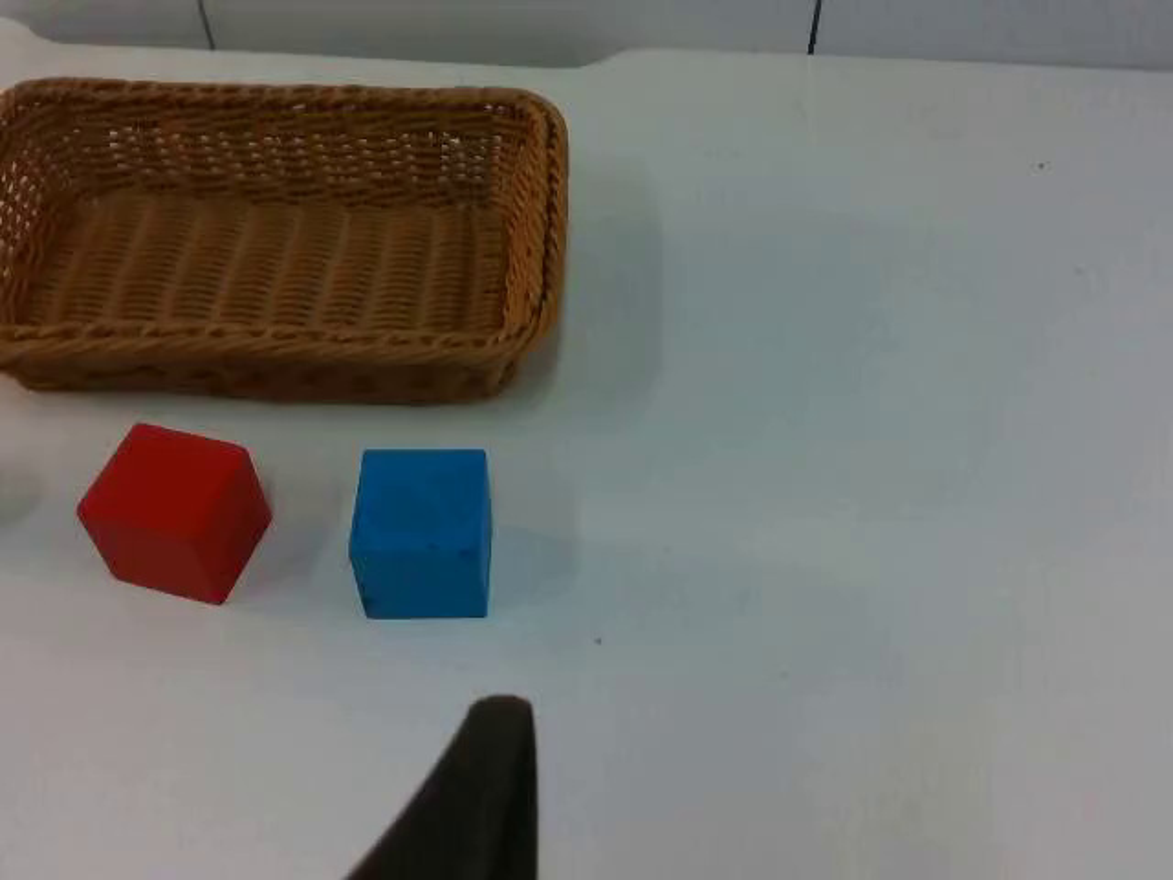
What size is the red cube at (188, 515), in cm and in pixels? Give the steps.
Physical span ≈ 7.0 cm
Opposite edges: (89, 490), (263, 534)
Span in the image = √((263 - 89)² + (534 - 490)²) = 179 px
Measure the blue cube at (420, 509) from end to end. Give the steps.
Physical span ≈ 6.8 cm
Opposite edges: (420, 450), (420, 618)
Span in the image = 618 - 450 = 168 px
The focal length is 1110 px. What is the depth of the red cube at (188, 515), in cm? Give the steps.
Distance from the camera = focal length × physical span / span in the image = 1110 × 7.0 / 179 = 43.4 cm
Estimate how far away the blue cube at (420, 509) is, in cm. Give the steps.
Distance from the camera = focal length × physical span / span in the image = 1110 × 6.8 / 168 = 44.9 cm
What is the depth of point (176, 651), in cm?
44.3
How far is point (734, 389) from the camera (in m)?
0.533
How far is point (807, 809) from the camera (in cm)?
40.1
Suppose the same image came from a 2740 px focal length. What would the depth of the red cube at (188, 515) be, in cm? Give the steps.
Distance from the camera = focal length × physical span / span in the image = 2740 × 7.0 / 179 = 107.2 cm
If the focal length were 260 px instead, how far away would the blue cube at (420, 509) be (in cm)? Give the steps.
Distance from the camera = focal length × physical span / span in the image = 260 × 6.8 / 168 = 10.5 cm
